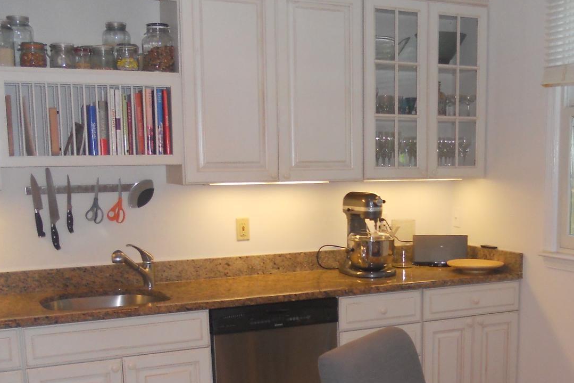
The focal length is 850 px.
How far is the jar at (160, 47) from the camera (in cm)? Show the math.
Edge pixels: (159, 22), (159, 72)
Real size across the view: about 22.0 cm
Apparent size = 72 - 22 = 50 px
Depth = focal length * real size / apparent size = 850 * 22.0 / 50 = 374.0 cm
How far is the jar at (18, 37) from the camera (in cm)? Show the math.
Edge pixels: (9, 15), (18, 63)
Real size across the view: about 21.1 cm
Apparent size = sqrt((18 - 9)^2 + (63 - 15)^2) = 49 px
Depth = focal length * real size / apparent size = 850 * 21.1 / 49 = 366.0 cm
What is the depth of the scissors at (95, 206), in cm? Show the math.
Edge pixels: (99, 179), (86, 220)
Real size across the view: about 19.6 cm
Apparent size = sqrt((99 - 86)^2 + (220 - 179)^2) = 43 px
Depth = focal length * real size / apparent size = 850 * 19.6 / 43 = 387.4 cm
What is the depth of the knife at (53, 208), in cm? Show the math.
Edge pixels: (49, 168), (57, 250)
Real size across the view: about 37.3 cm
Apparent size = sqrt((57 - 49)^2 + (250 - 168)^2) = 82 px
Depth = focal length * real size / apparent size = 850 * 37.3 / 82 = 386.6 cm
